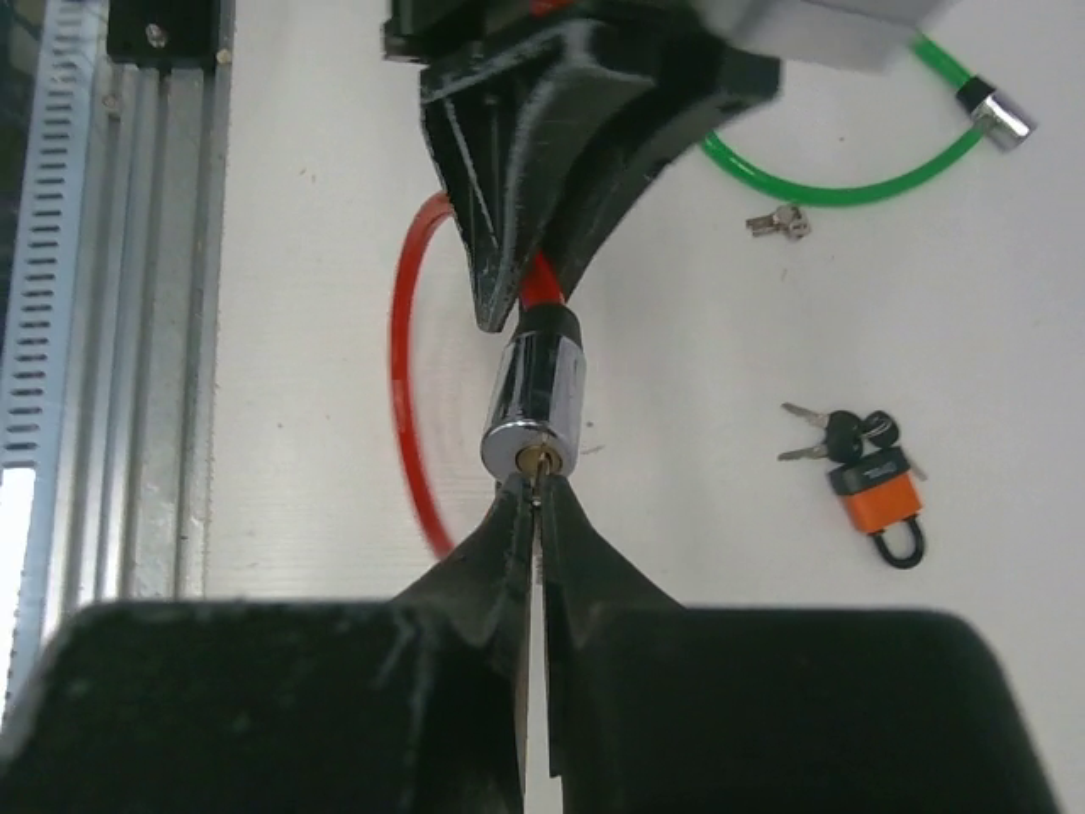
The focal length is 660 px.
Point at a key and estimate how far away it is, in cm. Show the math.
Pixel: (789, 219)
Edges: (757, 236), (805, 215)
Apparent size = √((805 − 757)² + (236 − 215)²) = 52 px
True size ≈ 3.7 cm
Distance from the camera = focal length × true size / apparent size = 660 × 3.7 / 52 = 47.0 cm
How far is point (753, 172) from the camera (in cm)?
45.3
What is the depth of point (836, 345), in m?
0.442
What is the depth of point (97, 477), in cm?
39.2
